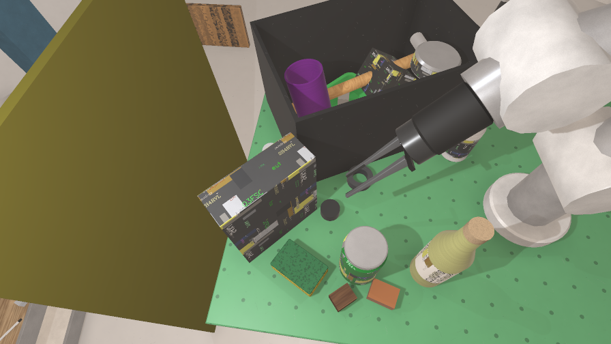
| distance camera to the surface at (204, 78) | 104.0 cm. |
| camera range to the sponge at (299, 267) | 56.6 cm. |
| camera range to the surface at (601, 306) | 54.6 cm. |
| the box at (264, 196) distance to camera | 45.6 cm. |
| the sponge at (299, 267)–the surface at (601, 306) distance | 51.9 cm. |
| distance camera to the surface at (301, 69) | 61.2 cm. |
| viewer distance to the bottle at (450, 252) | 43.8 cm. |
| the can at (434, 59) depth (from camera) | 57.9 cm. |
